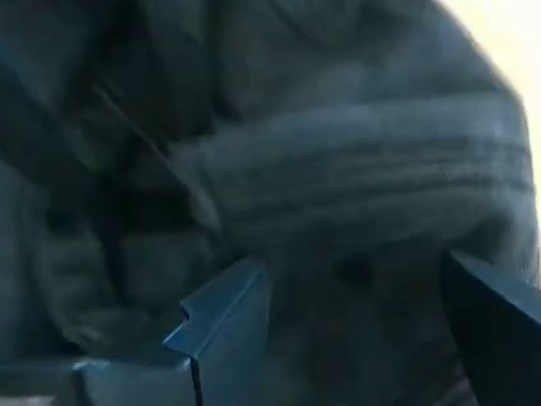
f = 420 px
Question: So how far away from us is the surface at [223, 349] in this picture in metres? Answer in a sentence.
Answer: Its depth is about 0.067 meters.

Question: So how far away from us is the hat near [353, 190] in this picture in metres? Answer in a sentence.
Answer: Its depth is about 0.117 meters.

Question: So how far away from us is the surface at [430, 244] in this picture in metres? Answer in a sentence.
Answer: Its depth is about 0.115 meters.

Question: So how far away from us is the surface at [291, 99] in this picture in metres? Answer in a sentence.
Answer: Its depth is about 0.129 meters.

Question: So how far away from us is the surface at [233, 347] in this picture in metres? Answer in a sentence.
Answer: Its depth is about 0.072 meters.

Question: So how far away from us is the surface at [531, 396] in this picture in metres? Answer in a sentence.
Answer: Its depth is about 0.065 meters.

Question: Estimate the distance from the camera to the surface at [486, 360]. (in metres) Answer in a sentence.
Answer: Its depth is about 0.079 meters.

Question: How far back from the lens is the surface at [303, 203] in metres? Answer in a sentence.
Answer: The depth is 0.121 meters.

